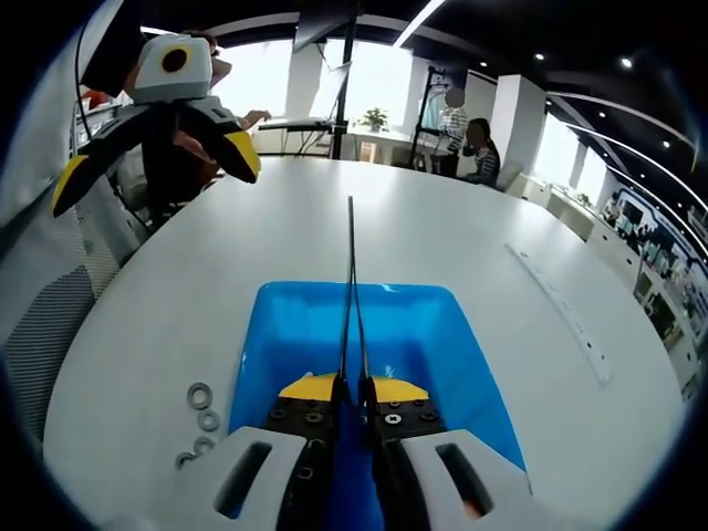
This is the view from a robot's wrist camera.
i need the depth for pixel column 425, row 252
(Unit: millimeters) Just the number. 284
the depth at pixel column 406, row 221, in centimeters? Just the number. 35.1
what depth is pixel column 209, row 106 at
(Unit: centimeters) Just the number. 13.7
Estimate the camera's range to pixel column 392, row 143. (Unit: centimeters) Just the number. 201.0
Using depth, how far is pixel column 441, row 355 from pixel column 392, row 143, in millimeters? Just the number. 2290
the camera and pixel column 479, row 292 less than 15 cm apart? No
